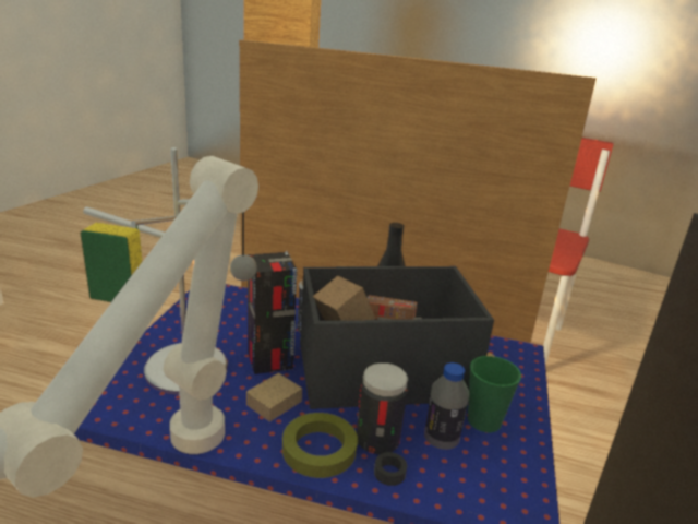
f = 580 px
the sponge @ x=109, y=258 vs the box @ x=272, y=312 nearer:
The sponge.
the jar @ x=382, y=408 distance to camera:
85.4 cm.
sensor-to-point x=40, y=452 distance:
51.9 cm.
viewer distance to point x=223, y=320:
121.3 cm.
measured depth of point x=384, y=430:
87.2 cm.
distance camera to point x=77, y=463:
55.5 cm.
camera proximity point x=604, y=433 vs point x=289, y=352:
Point x=289, y=352.
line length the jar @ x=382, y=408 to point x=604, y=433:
146.8 cm.
